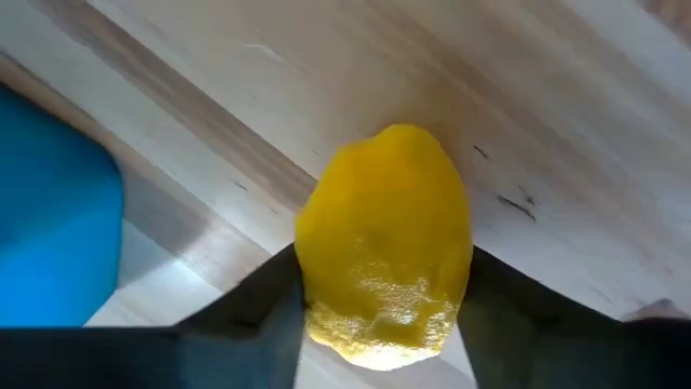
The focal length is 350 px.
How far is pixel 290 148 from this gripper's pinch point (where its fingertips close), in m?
0.046

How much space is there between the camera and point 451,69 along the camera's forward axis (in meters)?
0.089

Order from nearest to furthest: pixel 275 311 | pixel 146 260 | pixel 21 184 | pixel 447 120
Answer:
1. pixel 275 311
2. pixel 447 120
3. pixel 21 184
4. pixel 146 260

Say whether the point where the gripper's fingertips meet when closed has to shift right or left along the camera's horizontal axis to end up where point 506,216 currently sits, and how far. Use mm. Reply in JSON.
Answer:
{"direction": "right", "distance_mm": 37}

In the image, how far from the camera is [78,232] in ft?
0.437

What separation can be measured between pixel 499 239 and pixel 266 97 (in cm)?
8.5

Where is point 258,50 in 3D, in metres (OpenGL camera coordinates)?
(-0.026, 0.044, -0.103)

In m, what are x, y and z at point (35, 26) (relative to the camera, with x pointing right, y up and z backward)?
(-0.114, 0.062, -0.127)

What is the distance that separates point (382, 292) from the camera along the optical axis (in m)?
0.080

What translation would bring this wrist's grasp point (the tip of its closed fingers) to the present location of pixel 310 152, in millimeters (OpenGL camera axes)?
(-22, 34, -5)

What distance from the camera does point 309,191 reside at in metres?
0.122

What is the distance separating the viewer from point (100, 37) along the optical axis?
120 millimetres

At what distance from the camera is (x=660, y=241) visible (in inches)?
3.63

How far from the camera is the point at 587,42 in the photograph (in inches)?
3.03

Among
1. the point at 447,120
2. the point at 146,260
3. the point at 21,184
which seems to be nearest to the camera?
the point at 447,120

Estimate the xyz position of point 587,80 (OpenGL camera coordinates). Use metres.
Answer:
(0.056, 0.027, -0.080)

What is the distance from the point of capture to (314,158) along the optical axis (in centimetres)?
11.5

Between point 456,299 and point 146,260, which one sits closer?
point 456,299

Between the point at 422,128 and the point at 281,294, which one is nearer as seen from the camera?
the point at 281,294

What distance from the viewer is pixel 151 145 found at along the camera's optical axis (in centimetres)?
13.7

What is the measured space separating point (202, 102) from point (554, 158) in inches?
4.31

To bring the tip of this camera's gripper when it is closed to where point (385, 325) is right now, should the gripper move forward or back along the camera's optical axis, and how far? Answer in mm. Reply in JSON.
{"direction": "back", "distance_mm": 27}

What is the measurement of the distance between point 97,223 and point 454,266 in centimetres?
14.1

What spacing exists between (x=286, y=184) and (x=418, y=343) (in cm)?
6.8

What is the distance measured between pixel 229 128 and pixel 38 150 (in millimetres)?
76

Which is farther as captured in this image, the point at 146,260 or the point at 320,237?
the point at 146,260

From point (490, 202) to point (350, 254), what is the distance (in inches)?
1.93
